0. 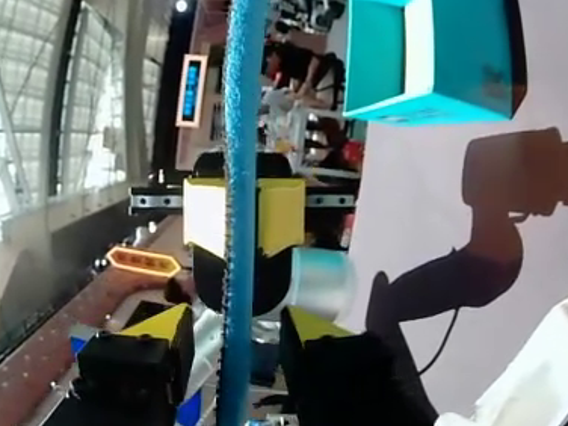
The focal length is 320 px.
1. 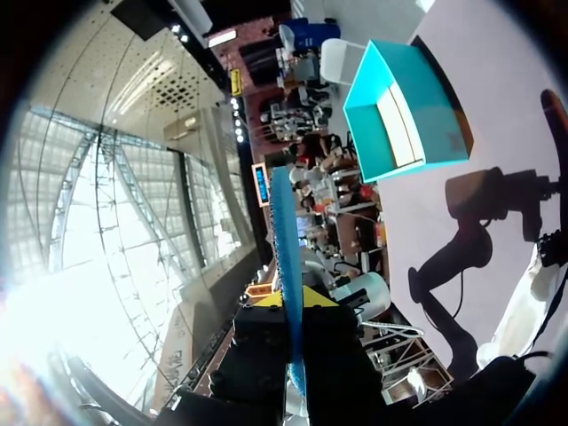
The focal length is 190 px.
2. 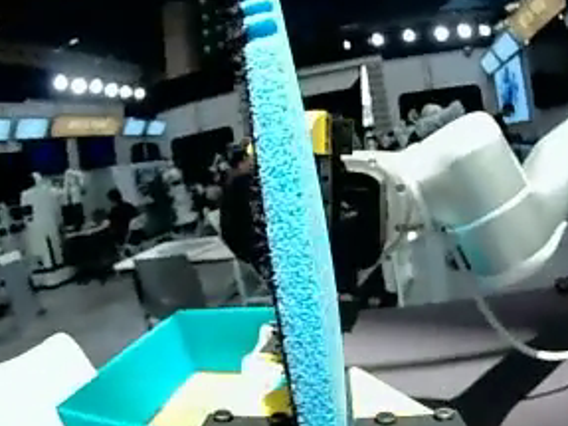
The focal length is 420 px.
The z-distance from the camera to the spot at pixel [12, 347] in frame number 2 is 3.22 metres.
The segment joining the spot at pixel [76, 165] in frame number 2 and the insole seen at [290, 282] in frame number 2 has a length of 6.97 metres.
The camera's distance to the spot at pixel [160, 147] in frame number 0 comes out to 6.89 metres.
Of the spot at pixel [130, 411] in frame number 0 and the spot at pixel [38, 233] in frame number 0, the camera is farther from the spot at pixel [38, 233] in frame number 0.
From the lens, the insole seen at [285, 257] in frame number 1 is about 0.08 metres away.
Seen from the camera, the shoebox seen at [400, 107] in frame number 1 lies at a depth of 0.43 metres.
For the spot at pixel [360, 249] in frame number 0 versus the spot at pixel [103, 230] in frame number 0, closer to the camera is the spot at pixel [360, 249] in frame number 0.
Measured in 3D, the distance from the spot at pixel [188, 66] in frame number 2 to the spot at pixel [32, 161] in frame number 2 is 2.98 metres.
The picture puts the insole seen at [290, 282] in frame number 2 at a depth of 0.06 metres.
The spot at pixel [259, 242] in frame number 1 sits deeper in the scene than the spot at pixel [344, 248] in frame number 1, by 4.86 metres.
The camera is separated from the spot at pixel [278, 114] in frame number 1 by 4.02 metres.
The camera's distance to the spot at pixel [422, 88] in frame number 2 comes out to 5.71 metres.
